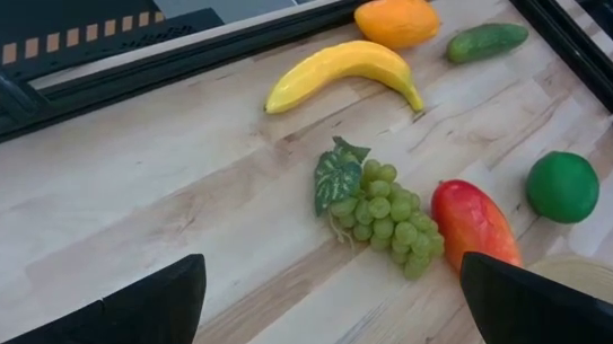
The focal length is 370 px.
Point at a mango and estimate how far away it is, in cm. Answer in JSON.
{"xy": [473, 221], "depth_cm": 32.8}
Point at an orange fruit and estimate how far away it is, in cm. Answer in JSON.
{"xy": [397, 20], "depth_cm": 41.9}
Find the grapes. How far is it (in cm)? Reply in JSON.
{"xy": [388, 214], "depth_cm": 31.3}
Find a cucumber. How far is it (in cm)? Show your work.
Pixel: (487, 41)
Endpoints: (483, 24), (490, 58)
Size in pixels = sqrt((490 - 483)^2 + (58 - 24)^2) = 35 px
Physical size: about 4.7 cm
Distance from the camera = focal length * physical size / size in pixels = 370 * 4.7 / 35 = 49.7 cm
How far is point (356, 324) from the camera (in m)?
0.308
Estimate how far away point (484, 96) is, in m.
0.490
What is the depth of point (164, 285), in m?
0.082
